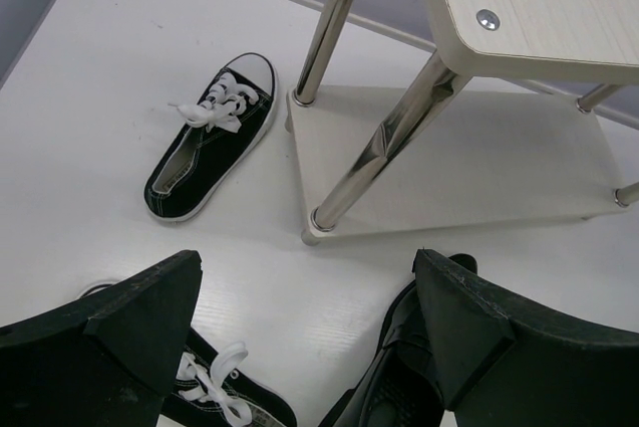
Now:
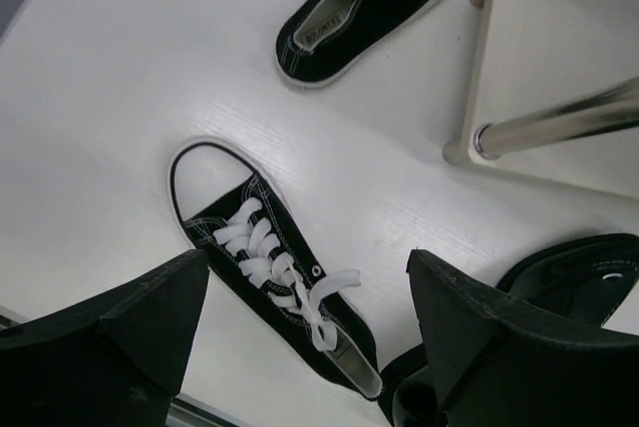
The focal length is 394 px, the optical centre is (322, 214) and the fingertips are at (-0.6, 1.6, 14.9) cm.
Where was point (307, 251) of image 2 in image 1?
[206, 346]
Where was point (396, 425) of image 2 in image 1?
out of view
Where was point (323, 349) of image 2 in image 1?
[240, 425]
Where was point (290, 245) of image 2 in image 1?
[189, 345]
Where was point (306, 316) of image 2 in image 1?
[215, 399]
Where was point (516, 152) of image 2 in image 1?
[341, 217]
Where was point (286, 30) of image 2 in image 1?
[148, 184]
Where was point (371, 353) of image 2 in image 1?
[291, 421]
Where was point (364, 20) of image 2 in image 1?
[207, 163]
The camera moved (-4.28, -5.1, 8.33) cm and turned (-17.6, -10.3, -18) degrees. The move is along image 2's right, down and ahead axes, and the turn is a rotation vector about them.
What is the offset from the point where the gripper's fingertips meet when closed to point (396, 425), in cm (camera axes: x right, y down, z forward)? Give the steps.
Match in image 1: out of view, so can't triangulate
Depth: about 33.2 cm
Right of the camera = (x - centre x) * depth / focal length = (396 - 322) * 33.2 / 394 = 6.2 cm
Down from the camera = (y - centre y) * depth / focal length = (425 - 214) * 33.2 / 394 = 17.8 cm
Offset = (right, down, depth) - fingertips = (6.2, 17.8, 33.2) - (-0.6, 1.6, 14.9) = (6.8, 16.2, 18.3) cm
Would closing now pinch that exact spot? no
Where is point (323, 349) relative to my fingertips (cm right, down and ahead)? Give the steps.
Match in image 1: (240, 425)
Lens distortion: small
Corrected for the turn = (240, 425) rotated by (17.6, 10.3, 18) degrees = (280, 265)
Parallax in y = 265 - 349 = -84 px
Pixels from centre = 265 - 214 = 51 px
Depth = (focal length * move down - pixels from centre * move ahead) / parallax = (394 * (-5.1) - 51 * 8.33) / (-84) = (-2009.4 - 424.83) / (-84) = -2434.23 / (-84) = 29.0 cm
Right of the camera = (x - centre x) * depth / focal length = (323 - 322) * 29.0 / 394 = 0.1 cm
Down from the camera = (y - centre y) * depth / focal length = (349 - 214) * 29.0 / 394 = 9.9 cm
Offset = (right, down, depth) - fingertips = (0.1, 9.9, 29.0) - (-0.6, 1.6, 14.9) = (0.7, 8.3, 14.1) cm
Would closing now pinch that exact spot? no
